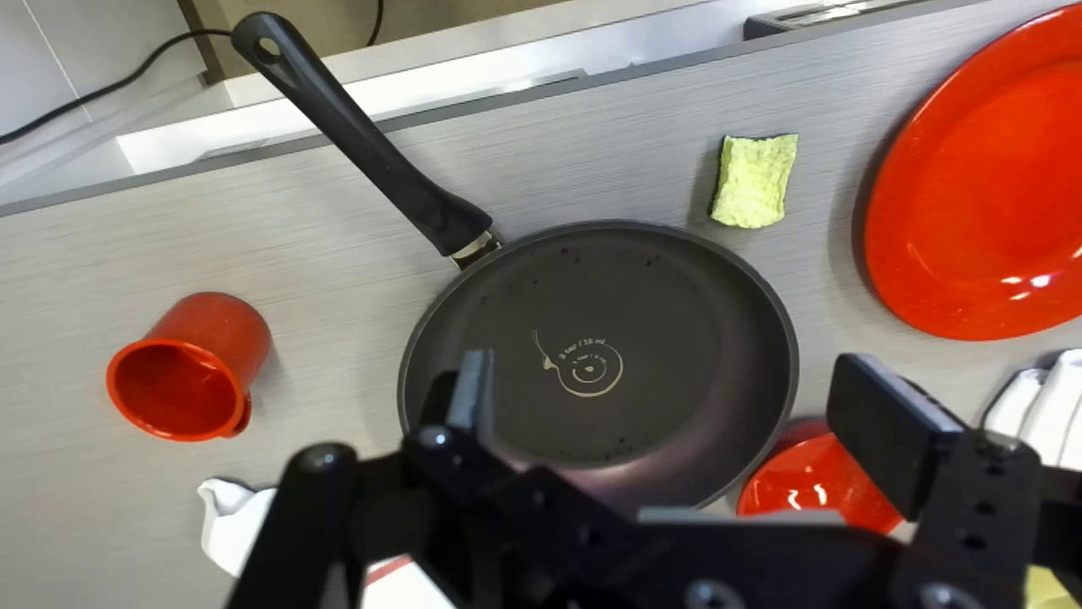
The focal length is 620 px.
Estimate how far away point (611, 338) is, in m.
0.521
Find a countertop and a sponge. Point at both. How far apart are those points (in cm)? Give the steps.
Countertop: at (347, 255), depth ≈ 47.9 cm
Sponge: at (755, 182), depth ≈ 44.5 cm
Gap in the image plane ≈ 30.7 cm
Depth gap = 47.9 - 44.5 = 3.4 cm
Total distance = sqrt(gap in the image plane^2 + depth gap^2) = sqrt(30.7^2 + 3.4^2) = 30.9 cm
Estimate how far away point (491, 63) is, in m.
0.876
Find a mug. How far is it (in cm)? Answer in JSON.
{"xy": [191, 367], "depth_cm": 49.8}
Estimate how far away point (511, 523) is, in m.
0.089
